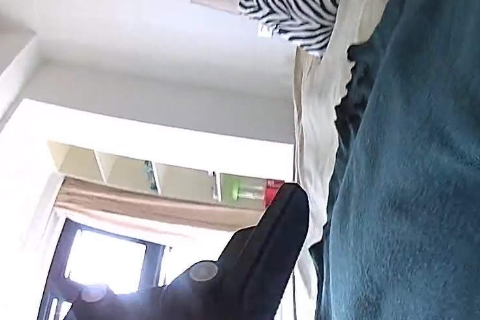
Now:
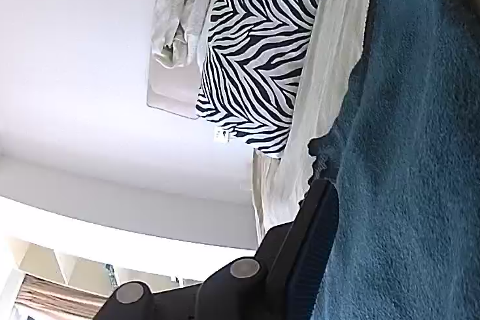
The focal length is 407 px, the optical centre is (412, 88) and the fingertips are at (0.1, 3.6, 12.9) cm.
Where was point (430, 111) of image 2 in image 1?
[477, 39]
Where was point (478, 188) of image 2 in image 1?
out of view
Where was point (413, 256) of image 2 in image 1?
[452, 187]
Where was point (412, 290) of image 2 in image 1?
[448, 219]
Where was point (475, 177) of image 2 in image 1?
out of view
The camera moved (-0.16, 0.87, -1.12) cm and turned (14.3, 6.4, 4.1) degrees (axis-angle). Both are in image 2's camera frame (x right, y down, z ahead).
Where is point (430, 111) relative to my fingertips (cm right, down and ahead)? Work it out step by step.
Same point in image 1: (477, 39)
Lens distortion: small
With the camera's turn undone = (477, 39) rotated by (-14.3, -6.4, -4.1) degrees = (431, 138)
Disparity in y = 138 - 111 = 27 px
Pixels from centre = 138 - 88 = 50 px
Depth = (focal length * move down - pixels from centre * move ahead) / disparity = (407 * 0.87 - 50 * (-1.12)) / 27 = (354.09 - (-56)) / 27 = 410.09 / 27 = 15.2 cm
Right of the camera = (x - centre x) * depth / focal length = (430 - 412) * 15.2 / 407 = 0.7 cm
Down from the camera = (y - centre y) * depth / focal length = (111 - 88) * 15.2 / 407 = 0.9 cm
Offset = (right, down, depth) - fingertips = (0.7, 0.9, 15.2) - (0.1, 3.6, 12.9) = (0.6, -2.7, 2.3) cm
If I closed now, would that point be between the fingertips? no
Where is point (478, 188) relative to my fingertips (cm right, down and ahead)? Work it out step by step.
Same point in image 1: out of view, so can't triangulate
Estimated depth: about 11.0 cm
Right of the camera = (x - centre x) * depth / focal length = (478 - 412) * 11.0 / 407 = 1.8 cm
Down from the camera = (y - centre y) * depth / focal length = (188 - 88) * 11.0 / 407 = 2.7 cm
Offset = (right, down, depth) - fingertips = (1.8, 2.7, 11.0) - (0.1, 3.6, 12.9) = (1.7, -0.9, -1.9) cm
If I closed now, would that point be between the fingertips? maybe
